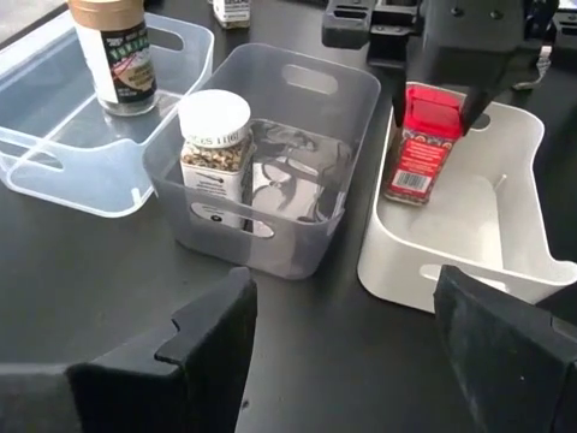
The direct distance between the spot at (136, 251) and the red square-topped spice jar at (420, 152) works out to two hundred forty-eight millimetres.
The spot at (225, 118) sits two hundred fifty-six millimetres from the camera.
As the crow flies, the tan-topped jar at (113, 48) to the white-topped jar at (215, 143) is one hundred eighty-five millimetres.
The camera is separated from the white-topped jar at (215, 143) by two hundred fifty-one millimetres.
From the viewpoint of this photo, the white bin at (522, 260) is three hundred six millimetres away.
